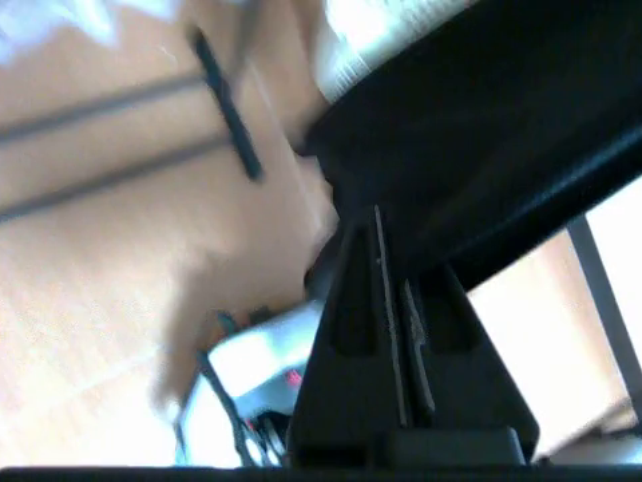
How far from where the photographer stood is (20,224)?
3.414ft

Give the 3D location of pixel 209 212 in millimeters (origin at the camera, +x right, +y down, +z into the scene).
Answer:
(-289, -75, 1155)

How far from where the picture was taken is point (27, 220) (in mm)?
1045

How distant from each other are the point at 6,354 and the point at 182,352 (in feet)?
1.210

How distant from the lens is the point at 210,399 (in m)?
0.905

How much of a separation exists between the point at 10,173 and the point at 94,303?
352mm

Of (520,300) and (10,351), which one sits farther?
(520,300)

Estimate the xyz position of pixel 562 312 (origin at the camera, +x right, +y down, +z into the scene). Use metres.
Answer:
(0.799, 0.238, 1.378)

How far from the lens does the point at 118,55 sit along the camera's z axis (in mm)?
1137

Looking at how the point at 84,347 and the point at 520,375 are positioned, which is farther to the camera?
the point at 520,375

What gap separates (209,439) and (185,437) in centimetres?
5.0

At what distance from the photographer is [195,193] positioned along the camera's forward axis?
1.152 m

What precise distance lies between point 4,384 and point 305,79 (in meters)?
1.054

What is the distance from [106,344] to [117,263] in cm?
19.5

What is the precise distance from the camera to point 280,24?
126.6cm

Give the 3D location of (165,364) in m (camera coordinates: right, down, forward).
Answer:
(-0.380, 0.304, 1.091)

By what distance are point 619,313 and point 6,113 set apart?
1807 mm

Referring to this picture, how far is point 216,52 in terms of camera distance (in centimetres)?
120.3

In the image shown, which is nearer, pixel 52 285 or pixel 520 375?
pixel 52 285

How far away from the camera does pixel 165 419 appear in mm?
1076

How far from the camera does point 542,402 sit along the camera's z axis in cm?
131.8
